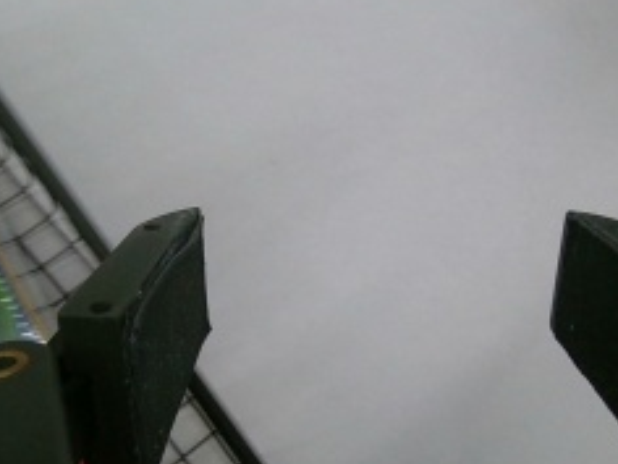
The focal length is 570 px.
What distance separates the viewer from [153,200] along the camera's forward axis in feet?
0.674

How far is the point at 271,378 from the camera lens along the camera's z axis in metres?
0.192

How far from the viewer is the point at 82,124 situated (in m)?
0.210

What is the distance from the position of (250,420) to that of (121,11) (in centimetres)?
16.3

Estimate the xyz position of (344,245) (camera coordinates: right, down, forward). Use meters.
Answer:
(0.013, 0.005, 0.211)

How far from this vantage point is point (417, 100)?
233 mm

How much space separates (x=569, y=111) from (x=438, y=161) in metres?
0.067

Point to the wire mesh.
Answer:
(24, 234)

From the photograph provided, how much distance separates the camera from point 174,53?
0.224 meters

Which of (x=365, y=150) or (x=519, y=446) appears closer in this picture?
(x=519, y=446)

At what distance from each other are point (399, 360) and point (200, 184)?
96mm

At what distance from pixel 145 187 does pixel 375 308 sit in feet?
0.307

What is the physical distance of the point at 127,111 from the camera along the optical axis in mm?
214

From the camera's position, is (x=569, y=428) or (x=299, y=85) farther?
(x=299, y=85)

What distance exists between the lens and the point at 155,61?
22.2cm

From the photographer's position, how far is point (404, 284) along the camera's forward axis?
0.209 meters

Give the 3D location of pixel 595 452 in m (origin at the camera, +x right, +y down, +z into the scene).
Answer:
(0.104, 0.080, 0.201)
